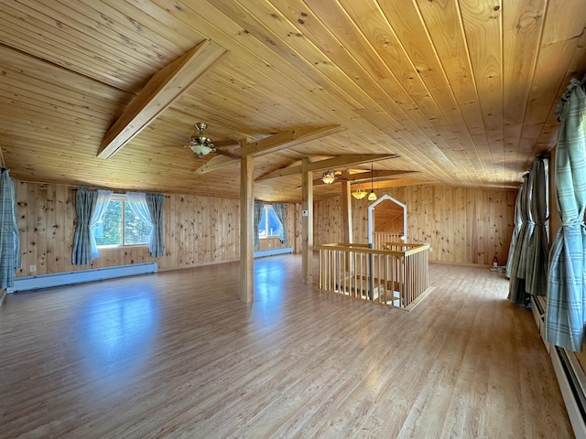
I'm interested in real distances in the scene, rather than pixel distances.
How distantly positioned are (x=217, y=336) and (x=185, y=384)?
0.87 m

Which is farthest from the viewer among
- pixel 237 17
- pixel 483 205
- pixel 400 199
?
pixel 400 199

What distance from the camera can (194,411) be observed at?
1782 millimetres

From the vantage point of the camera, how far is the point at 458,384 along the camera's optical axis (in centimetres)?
206

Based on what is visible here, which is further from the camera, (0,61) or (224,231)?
(224,231)

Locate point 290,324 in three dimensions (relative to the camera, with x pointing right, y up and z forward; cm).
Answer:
(-3, -136, 328)

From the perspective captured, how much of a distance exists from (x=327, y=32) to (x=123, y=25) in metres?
1.42

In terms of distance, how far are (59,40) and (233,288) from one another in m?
4.24

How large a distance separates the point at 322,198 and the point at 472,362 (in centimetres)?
852

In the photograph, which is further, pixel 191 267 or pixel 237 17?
pixel 191 267

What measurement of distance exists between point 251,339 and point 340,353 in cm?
100

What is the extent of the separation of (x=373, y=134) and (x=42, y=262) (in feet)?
22.3

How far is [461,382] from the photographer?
2.09 meters

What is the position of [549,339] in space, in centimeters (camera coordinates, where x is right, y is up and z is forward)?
(171, -80, 168)

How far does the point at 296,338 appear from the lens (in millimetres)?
2877

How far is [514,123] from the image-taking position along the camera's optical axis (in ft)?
6.87

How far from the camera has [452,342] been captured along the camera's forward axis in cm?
277

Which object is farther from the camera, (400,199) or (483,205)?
(400,199)

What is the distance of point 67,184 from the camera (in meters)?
5.53

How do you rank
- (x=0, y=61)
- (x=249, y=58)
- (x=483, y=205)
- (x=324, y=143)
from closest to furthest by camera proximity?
(x=249, y=58) → (x=0, y=61) → (x=324, y=143) → (x=483, y=205)

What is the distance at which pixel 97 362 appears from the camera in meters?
2.42

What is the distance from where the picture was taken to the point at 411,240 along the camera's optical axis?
836cm

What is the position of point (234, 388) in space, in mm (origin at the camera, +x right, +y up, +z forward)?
(-467, -1358, 2033)
